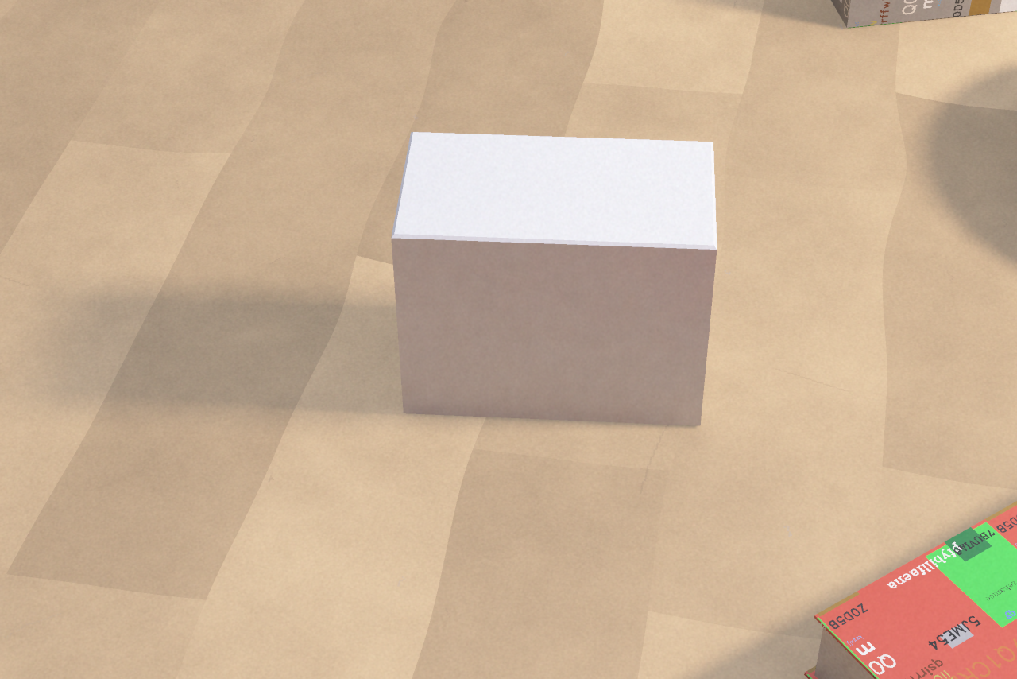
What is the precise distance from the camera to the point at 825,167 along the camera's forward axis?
1.925 feet

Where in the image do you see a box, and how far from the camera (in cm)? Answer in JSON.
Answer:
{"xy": [554, 277], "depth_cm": 46.1}

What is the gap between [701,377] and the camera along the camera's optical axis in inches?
18.99

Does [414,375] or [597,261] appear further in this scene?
[414,375]

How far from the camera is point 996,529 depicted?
0.435 m

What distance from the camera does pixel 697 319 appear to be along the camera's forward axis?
1.535 ft

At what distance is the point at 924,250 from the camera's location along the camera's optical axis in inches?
21.80

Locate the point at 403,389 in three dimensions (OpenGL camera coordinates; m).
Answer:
(-0.030, -0.014, -0.494)

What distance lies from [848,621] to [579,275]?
115 mm

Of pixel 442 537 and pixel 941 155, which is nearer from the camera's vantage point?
pixel 442 537

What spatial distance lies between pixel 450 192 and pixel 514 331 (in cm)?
4.2

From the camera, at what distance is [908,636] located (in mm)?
411

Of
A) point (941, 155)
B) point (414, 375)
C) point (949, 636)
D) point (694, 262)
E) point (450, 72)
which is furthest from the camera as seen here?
point (450, 72)

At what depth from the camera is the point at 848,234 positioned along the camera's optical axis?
560 millimetres

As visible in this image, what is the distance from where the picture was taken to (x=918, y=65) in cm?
63.2

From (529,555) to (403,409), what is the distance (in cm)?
6.4

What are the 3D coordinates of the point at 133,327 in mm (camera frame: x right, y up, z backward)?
(-115, 4, -530)
